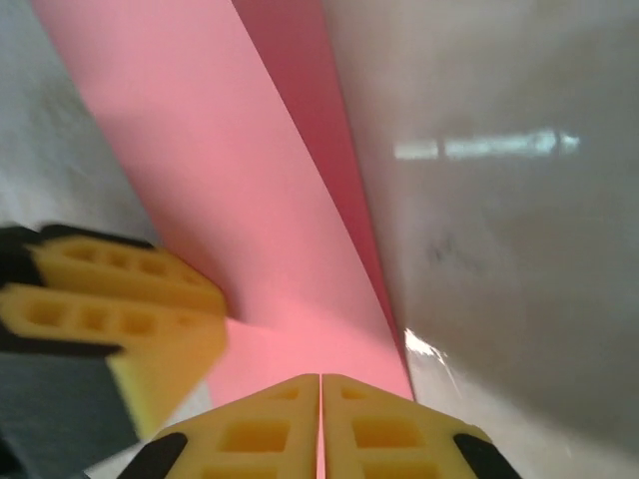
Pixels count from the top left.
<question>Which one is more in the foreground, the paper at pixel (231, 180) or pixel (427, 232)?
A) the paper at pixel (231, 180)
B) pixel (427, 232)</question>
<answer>B</answer>
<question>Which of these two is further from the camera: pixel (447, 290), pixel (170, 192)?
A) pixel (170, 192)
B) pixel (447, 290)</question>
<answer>A</answer>
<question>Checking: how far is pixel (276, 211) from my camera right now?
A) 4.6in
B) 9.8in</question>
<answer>A</answer>
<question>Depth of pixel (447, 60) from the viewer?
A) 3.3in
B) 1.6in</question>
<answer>A</answer>
